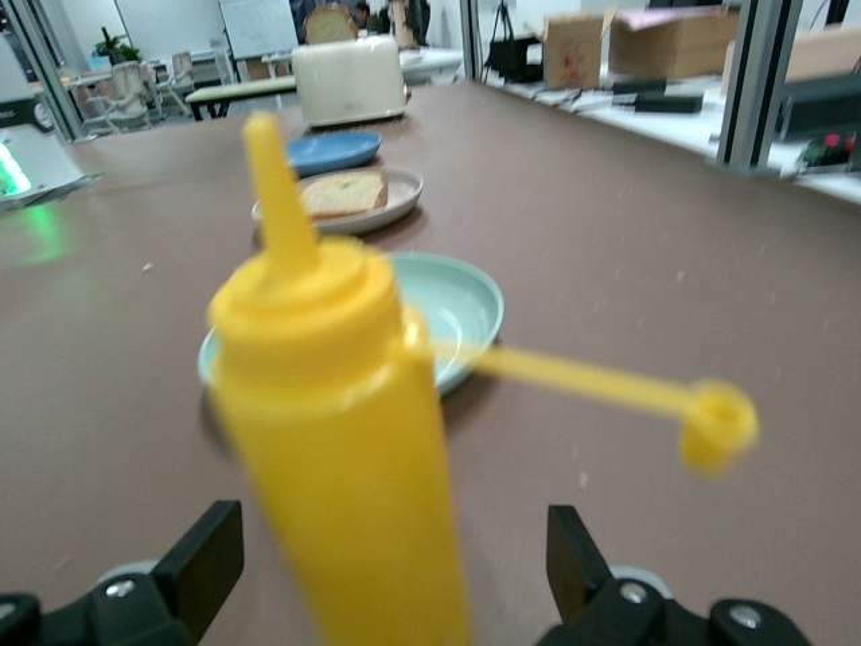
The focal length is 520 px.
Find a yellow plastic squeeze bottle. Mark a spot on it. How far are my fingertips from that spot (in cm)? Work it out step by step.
Where the fingertips would meet: at (399, 515), depth ≈ 16.4 cm
Yellow plastic squeeze bottle: at (324, 396), depth ≈ 9.3 cm
Forward = object depth - fingertip depth = 9.3 - 16.4 = -7.1 cm
Right of the fingertips ≈ -0.9 cm
Down from the fingertips ≈ -4.7 cm
Distance = sqrt(forward^2 + right^2 + down^2) = sqrt((-7.1)^2 + (-0.9)^2 + (-4.7)^2) = 8.6 cm
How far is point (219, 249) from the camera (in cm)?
56.6
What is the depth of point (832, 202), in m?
0.492
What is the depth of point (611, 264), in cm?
43.1
